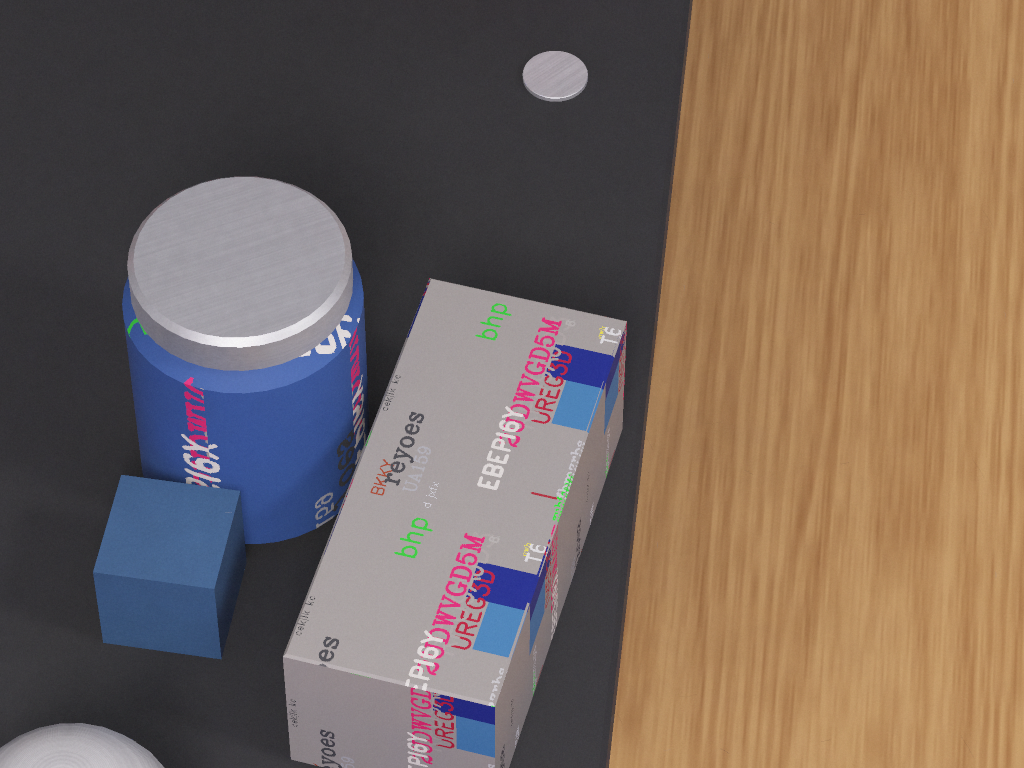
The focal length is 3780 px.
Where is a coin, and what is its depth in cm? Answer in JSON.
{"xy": [555, 76], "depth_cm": 130.8}
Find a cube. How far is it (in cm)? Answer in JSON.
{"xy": [170, 566], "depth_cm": 113.4}
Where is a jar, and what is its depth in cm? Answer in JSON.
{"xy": [249, 350], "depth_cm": 110.8}
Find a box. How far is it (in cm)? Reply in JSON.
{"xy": [457, 536], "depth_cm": 111.8}
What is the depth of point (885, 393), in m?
2.138
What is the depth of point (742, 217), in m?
2.220
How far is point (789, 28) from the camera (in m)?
2.316
